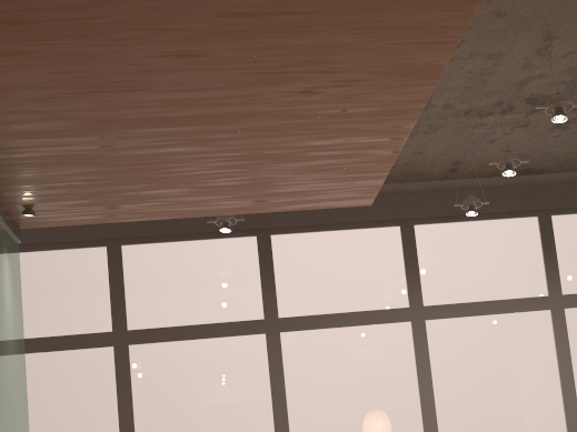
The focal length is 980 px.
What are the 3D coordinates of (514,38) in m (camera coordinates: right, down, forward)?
(1.10, -0.86, 4.84)

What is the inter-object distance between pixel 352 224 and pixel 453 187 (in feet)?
2.60

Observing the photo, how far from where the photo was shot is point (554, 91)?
219 inches

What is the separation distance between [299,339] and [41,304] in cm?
174

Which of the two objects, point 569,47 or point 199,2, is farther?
point 569,47

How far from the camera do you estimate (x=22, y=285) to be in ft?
21.9

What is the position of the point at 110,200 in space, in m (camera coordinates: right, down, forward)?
(-0.74, -0.06, 4.17)

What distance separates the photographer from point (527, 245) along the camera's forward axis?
22.9 ft

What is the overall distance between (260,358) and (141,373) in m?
0.80

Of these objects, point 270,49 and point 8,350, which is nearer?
point 270,49

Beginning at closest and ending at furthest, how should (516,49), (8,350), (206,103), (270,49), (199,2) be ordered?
1. (199,2)
2. (270,49)
3. (206,103)
4. (8,350)
5. (516,49)

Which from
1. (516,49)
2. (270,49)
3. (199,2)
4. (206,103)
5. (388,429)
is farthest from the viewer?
(388,429)

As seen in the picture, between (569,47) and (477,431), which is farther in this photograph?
(477,431)

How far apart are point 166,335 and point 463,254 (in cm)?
216

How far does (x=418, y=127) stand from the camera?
5952 mm

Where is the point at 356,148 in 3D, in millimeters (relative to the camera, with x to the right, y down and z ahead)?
(261, -257, 3796)

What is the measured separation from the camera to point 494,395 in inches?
263

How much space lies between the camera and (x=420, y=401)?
663 centimetres

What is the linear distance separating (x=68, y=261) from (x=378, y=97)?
3.92m

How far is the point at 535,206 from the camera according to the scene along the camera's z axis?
7.03 m

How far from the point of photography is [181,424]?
21.3 ft

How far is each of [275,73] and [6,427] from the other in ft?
5.80

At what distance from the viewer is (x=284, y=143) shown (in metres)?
3.68
